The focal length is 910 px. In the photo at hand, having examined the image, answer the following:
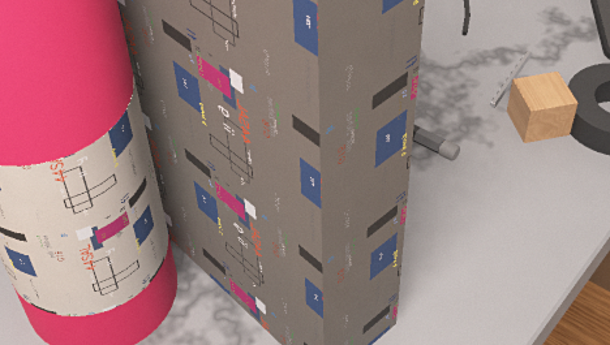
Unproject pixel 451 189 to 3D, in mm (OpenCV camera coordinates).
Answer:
(88, 10, 557)

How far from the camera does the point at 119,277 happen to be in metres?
0.444

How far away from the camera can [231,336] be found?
0.492m

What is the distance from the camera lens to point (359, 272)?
1.390 feet

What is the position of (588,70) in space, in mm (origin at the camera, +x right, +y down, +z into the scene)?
(180, -65, 594)

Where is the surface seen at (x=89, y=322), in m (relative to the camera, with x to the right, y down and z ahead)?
(-0.111, 0.077, 0.460)

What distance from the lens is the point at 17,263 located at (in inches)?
16.89

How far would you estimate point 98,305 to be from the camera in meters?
0.451

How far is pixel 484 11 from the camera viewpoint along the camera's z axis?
26.25 inches

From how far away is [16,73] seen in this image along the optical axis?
332 mm

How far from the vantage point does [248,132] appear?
14.74 inches

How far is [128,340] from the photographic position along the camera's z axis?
48.4cm
